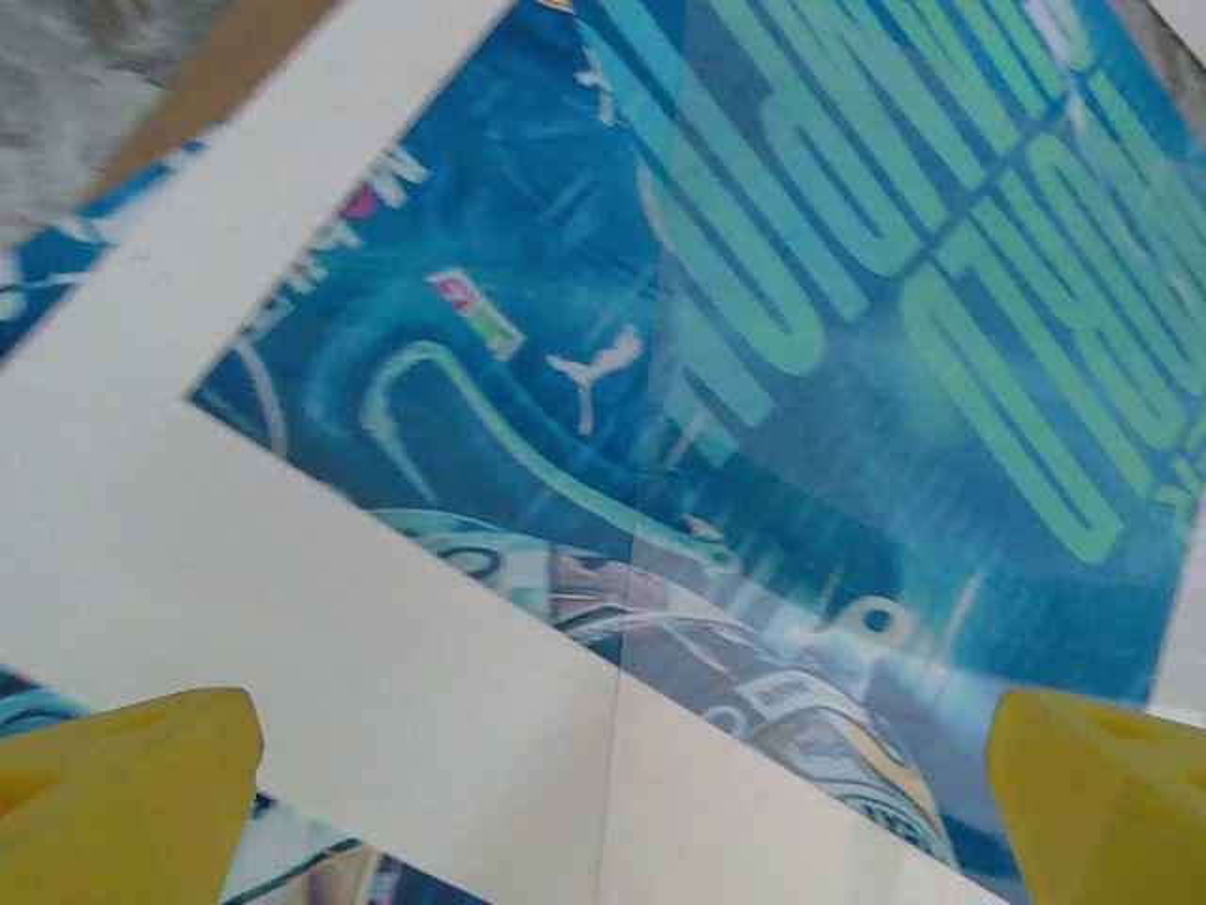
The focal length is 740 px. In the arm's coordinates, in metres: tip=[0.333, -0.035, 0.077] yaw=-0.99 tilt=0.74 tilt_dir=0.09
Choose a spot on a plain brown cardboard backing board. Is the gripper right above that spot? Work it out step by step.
Plain brown cardboard backing board: at (253, 38)
Where the gripper would land: (502, 681)
Offset right in the picture ≈ -0.056 m
Offset up in the picture ≈ 0.126 m
Picture right, in the arm's axes = (cos(yaw), sin(yaw)) = (cos(-0.99), sin(-0.99)) = (0.549, -0.836)
Picture up, in the arm's axes = (-sin(yaw), cos(yaw)) = (0.836, 0.549)
Move = offset right · picture right + offset up · picture up = -0.056 · (0.549, -0.836) + 0.126 · (0.836, 0.549) = (0.075, 0.116) m
Goal = tip + move = (0.333, -0.035) + (0.075, 0.116) = (0.408, 0.081) m
Distance to move = √(0.075² + 0.116²) = 0.138 m
Lined up (within 0.02 m)? 0.138 ≥ 0.02, so no
